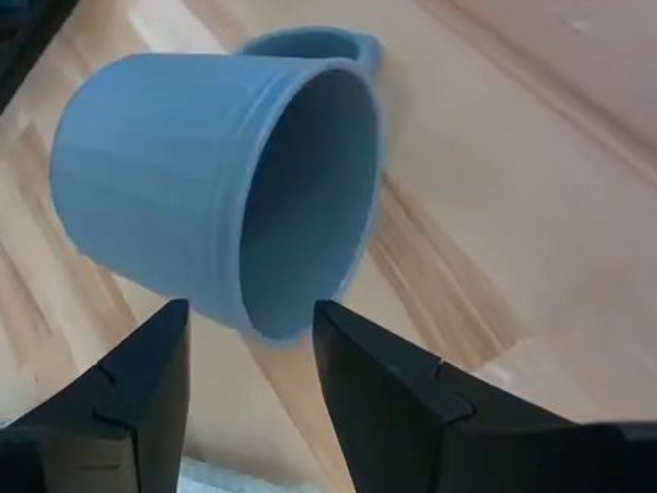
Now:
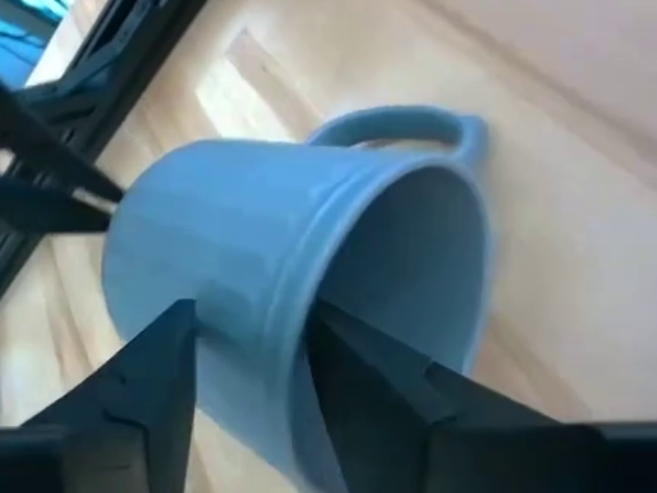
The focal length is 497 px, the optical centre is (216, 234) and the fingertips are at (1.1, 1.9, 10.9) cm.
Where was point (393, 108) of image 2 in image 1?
[308, 28]
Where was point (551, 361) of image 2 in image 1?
[447, 228]
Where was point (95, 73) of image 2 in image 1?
out of view
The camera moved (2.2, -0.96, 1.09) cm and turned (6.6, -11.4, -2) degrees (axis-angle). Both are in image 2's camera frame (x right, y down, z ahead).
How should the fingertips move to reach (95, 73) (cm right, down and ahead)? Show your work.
In image 1: out of view, so can't triangulate
Depth ≈ 29.4 cm
Right of the camera = (x − centre x) × depth / focal length = (95 − 216) × 29.4 / 497 = -7.2 cm
Down from the camera = (y − centre y) × depth / focal length = (73 − 234) × 29.4 / 497 = -9.5 cm
From the fingertips = (right, down, depth) − fingertips = (-7.2, -9.5, 29.4) − (1.1, 1.9, 10.9) = (-8.3, -11.4, 18.5) cm
Between the fingers? no
